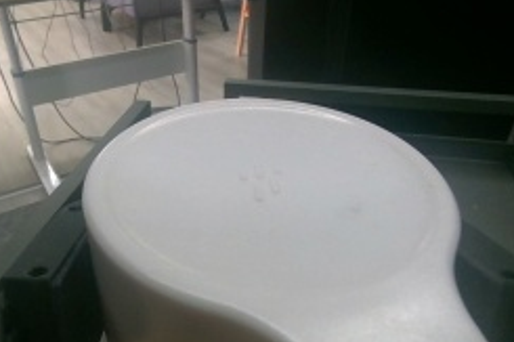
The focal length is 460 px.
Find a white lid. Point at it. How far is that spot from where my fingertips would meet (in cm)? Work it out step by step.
Where the fingertips would meet: at (250, 228), depth ≈ 11.4 cm
White lid: at (271, 219), depth ≈ 7.0 cm
Forward = object depth − fingertip depth = 7.0 − 11.4 = -4.4 cm
Right of the fingertips ≈ 0.0 cm
Down from the fingertips ≈ -0.4 cm
Straight-line distance = √(forward² + right² + down²) = √((-4.4)² + 0.0² + (-0.4)²) = 4.4 cm
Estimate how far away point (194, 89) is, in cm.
219.4
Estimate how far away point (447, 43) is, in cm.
107.7
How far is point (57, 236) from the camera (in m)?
0.08
